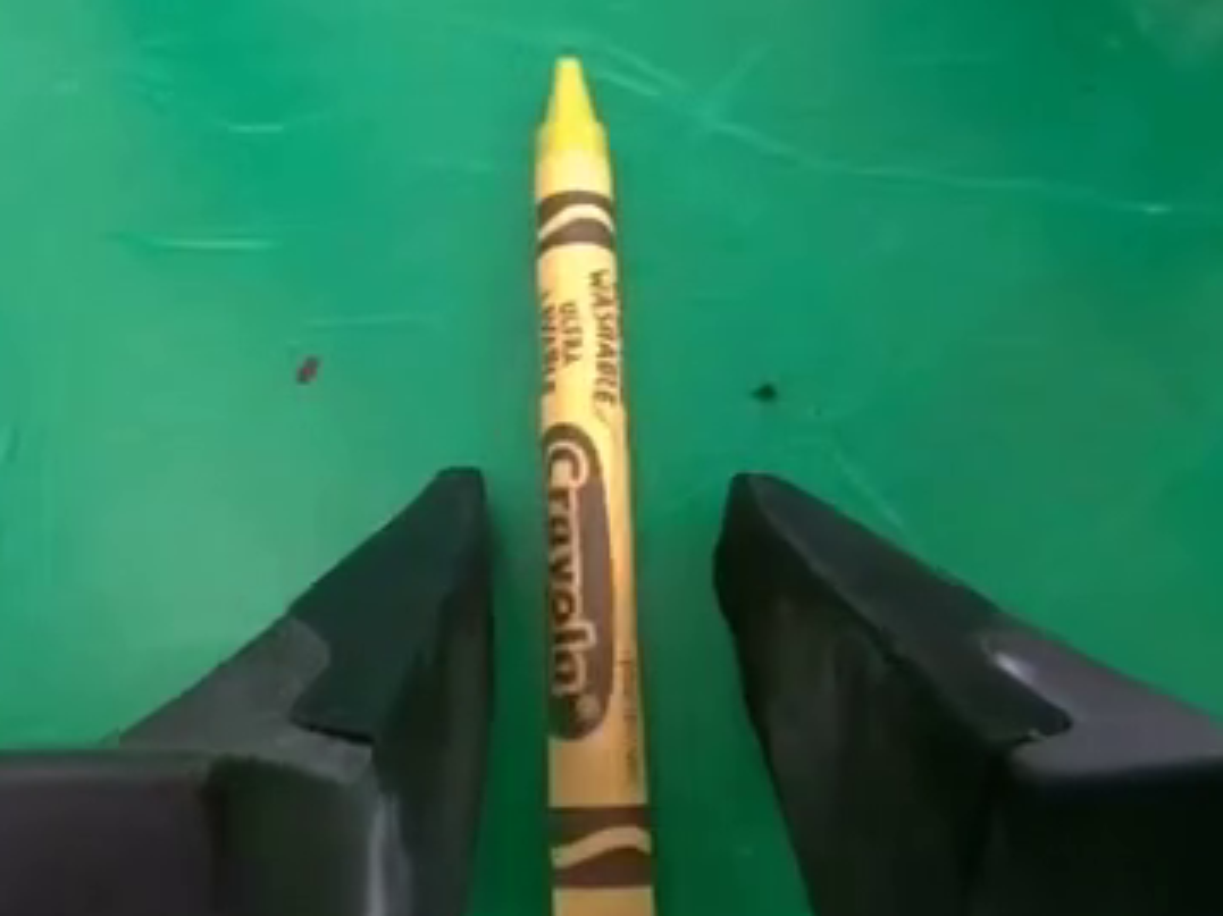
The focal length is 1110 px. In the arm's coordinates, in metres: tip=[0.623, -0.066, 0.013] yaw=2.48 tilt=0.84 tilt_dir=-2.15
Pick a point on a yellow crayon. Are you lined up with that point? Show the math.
Yellow crayon: at (574, 396)
Spot straight below the gripper: (612, 530)
Gap right in the picture ≈ -0.004 m
Gap up in the picture ≈ 0.010 m
Picture right, in the arm's axes = (cos(yaw), sin(yaw)) = (cos(2.48), sin(2.48)) = (-0.789, 0.614)
Picture up, in the arm's axes = (-sin(yaw), cos(yaw)) = (-0.614, -0.789)
Move = gap right × picture right + gap up × picture up = -0.004 × (-0.789, 0.614) + 0.010 × (-0.614, -0.789) = (-0.003, -0.010) m
New position = tip + move = (0.623, -0.066) + (-0.003, -0.010) = (0.620, -0.076) m
Distance to move = √((-0.003)² + (-0.010)²) = 0.010 m
Lined up (within 0.02 m)? 0.010 < 0.02, so yes
